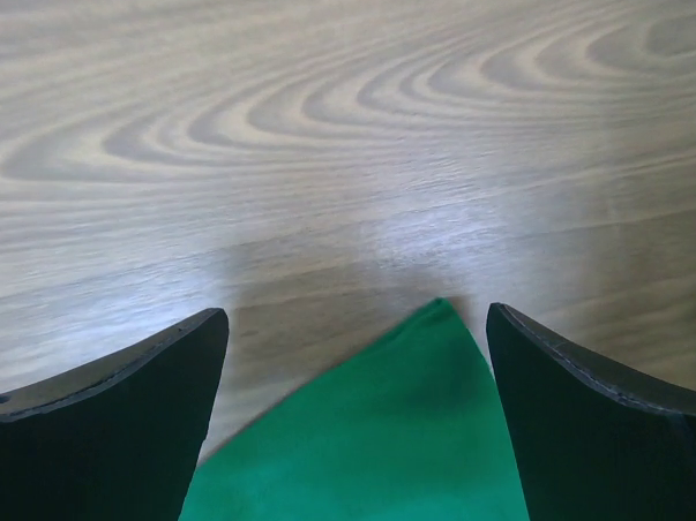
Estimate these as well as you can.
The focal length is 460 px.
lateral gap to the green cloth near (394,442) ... Right: 0.5 inches
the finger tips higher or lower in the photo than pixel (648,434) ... Higher
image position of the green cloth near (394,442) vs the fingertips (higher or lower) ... Lower
